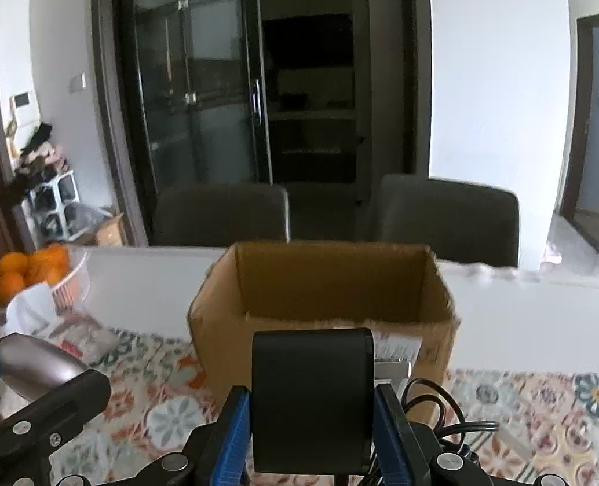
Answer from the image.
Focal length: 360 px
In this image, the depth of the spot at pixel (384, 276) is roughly 0.409 metres.
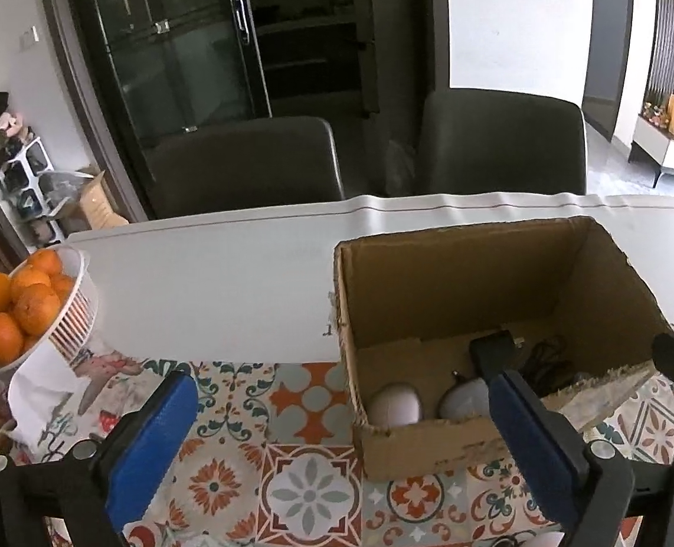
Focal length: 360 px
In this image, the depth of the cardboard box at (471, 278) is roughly 0.304 metres.
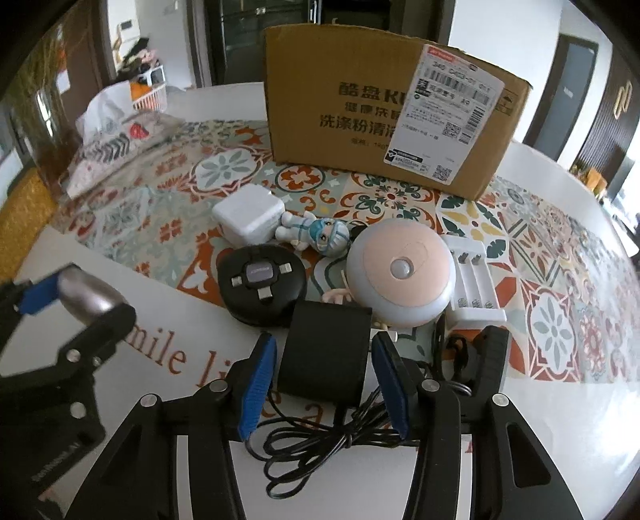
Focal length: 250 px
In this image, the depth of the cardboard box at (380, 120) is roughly 0.180 metres.
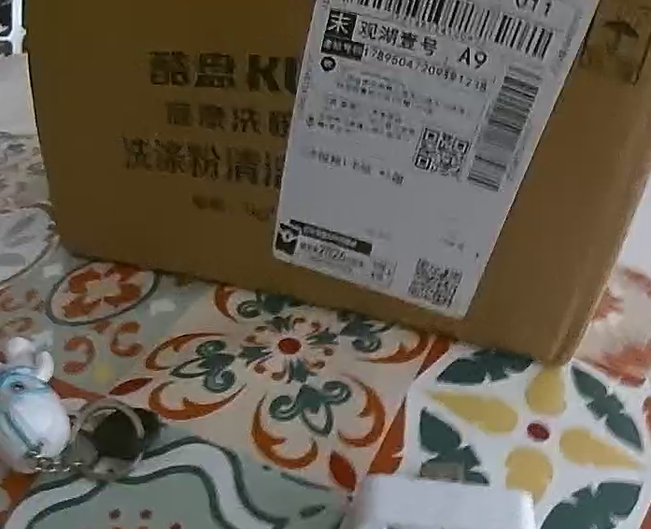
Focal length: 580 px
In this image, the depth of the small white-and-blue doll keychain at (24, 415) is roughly 0.144 metres.
